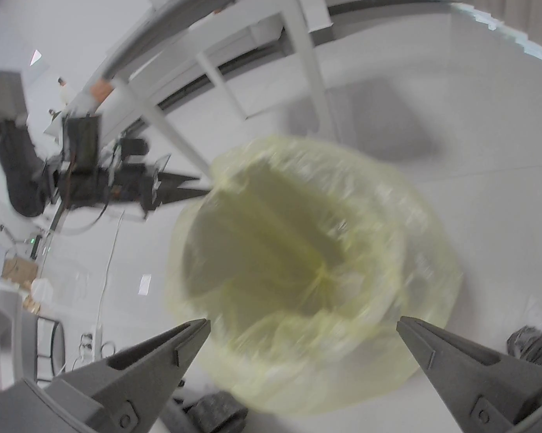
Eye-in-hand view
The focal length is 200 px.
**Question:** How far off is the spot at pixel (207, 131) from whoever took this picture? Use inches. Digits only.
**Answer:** 35.5

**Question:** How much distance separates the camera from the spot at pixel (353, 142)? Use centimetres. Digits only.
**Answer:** 49.0

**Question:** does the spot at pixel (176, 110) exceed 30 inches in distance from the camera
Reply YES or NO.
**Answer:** YES

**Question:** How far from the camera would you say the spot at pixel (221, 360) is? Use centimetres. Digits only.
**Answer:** 15.2

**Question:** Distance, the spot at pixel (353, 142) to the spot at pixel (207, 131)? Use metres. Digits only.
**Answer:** 0.688

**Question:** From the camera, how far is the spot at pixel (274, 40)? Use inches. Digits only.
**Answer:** 35.6

